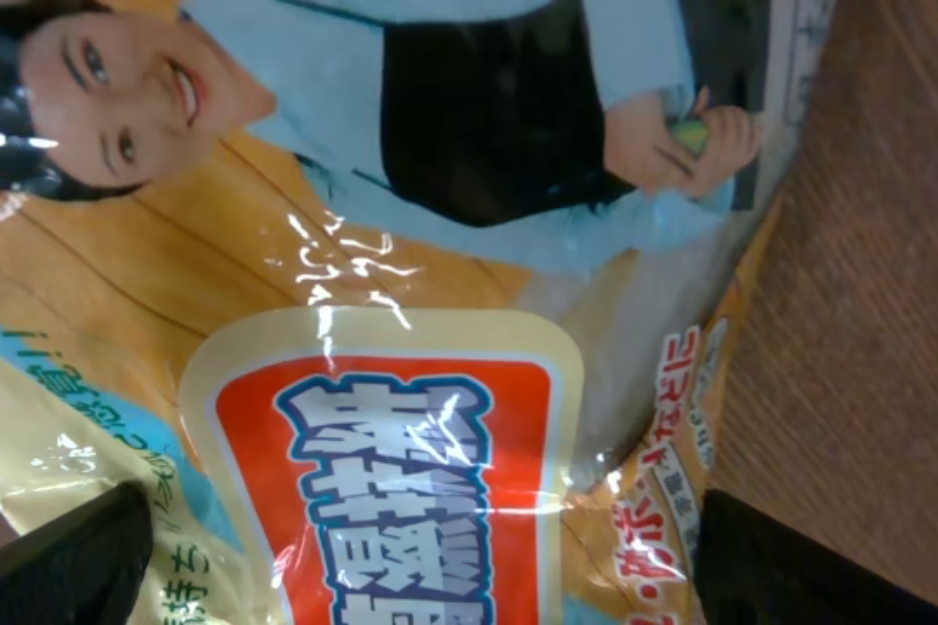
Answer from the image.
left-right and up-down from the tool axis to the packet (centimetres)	right: 0.4, up: 6.0
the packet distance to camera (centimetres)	5.5
